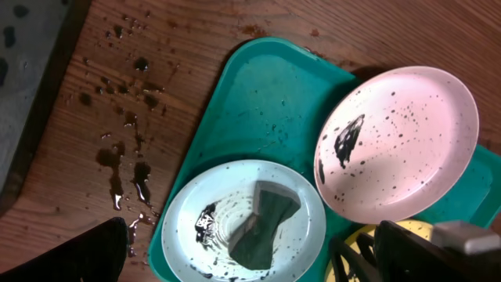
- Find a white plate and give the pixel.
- (399, 149)
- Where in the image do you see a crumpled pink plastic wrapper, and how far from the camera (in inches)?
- I'd need a view that shows the crumpled pink plastic wrapper, and this one doesn't.
